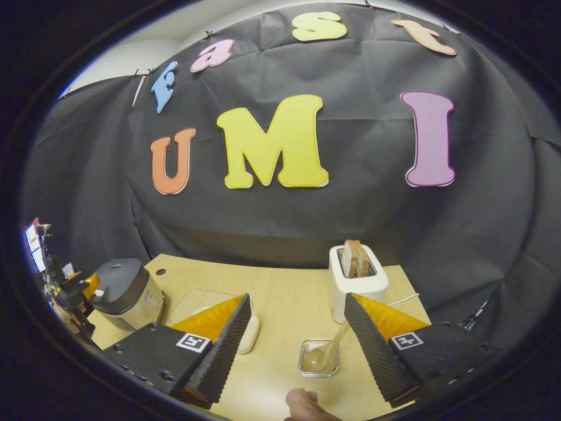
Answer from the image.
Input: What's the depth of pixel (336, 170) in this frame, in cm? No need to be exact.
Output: 57 cm
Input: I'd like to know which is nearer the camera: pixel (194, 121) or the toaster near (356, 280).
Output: the toaster near (356, 280)
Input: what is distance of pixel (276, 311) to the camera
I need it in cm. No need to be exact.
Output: 52 cm
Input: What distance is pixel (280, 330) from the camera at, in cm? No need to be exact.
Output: 44 cm
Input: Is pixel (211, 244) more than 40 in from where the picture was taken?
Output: nope
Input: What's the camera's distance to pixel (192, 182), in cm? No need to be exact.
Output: 73 cm
